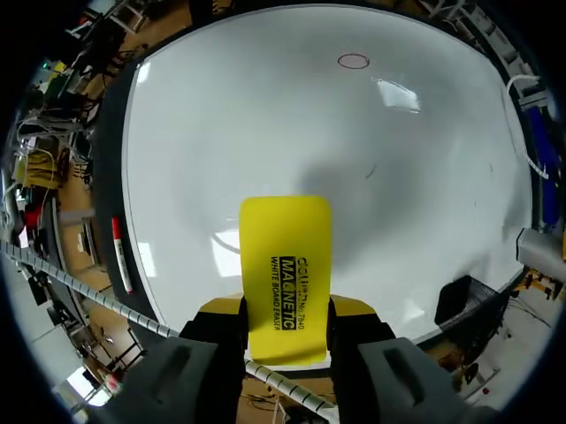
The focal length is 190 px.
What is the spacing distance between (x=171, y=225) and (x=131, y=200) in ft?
0.31

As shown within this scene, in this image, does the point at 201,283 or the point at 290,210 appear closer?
the point at 290,210

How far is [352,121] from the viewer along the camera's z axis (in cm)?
17.4

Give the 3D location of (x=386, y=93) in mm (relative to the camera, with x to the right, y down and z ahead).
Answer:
(118, -148, 164)

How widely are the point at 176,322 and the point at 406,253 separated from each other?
34.8cm

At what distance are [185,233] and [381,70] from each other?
32.6cm

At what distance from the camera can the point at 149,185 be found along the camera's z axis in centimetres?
20.4

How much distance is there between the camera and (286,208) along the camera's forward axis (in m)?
0.09

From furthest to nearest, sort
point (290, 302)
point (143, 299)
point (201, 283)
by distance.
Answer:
point (143, 299) > point (201, 283) > point (290, 302)

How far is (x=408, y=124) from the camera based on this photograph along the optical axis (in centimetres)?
16.7

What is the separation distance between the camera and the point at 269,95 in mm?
179

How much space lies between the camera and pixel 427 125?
0.535 feet

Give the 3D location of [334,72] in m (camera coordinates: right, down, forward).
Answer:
(0.056, -0.170, 0.168)

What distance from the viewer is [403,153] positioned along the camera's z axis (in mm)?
172

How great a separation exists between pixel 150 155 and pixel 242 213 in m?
0.22

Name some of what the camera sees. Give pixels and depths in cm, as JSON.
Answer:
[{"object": "flat yellow eraser", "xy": [286, 256], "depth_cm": 8.8}]

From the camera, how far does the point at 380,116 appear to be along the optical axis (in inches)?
6.67

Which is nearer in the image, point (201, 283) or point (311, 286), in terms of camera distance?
point (311, 286)
